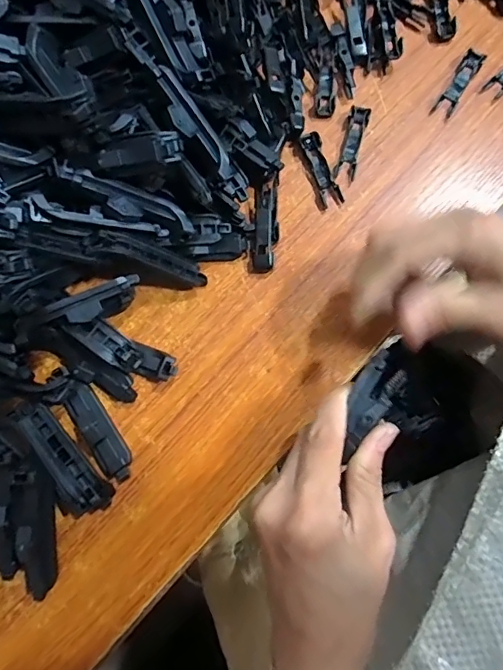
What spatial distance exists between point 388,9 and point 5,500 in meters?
0.401

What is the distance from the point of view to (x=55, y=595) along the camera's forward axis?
288 mm

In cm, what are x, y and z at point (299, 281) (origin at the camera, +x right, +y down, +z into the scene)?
(3.2, -3.6, 30.1)

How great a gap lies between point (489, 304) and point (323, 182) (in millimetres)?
149

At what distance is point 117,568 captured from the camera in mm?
287

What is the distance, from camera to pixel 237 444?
0.289m

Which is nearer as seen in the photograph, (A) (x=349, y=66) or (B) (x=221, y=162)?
(B) (x=221, y=162)

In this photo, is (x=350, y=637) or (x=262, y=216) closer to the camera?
(x=350, y=637)

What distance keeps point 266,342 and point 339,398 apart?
0.080m

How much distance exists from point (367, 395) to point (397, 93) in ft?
0.734

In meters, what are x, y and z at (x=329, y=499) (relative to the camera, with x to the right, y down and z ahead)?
(0.034, 0.071, 0.207)

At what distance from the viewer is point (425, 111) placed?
1.015ft

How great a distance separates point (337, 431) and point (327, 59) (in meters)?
0.266

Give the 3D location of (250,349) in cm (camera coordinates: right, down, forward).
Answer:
(0.1, 0.8, 29.8)

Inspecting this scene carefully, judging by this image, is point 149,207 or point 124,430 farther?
point 124,430

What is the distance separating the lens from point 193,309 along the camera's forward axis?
1.005 ft

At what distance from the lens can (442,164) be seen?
0.305 meters

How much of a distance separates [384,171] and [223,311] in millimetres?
146

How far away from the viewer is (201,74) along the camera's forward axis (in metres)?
0.251

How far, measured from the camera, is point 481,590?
0.289 metres

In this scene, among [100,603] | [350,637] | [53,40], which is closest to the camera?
[350,637]

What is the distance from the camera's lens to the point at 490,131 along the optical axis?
30.2cm

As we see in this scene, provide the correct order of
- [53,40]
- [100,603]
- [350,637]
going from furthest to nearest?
[100,603] → [53,40] → [350,637]
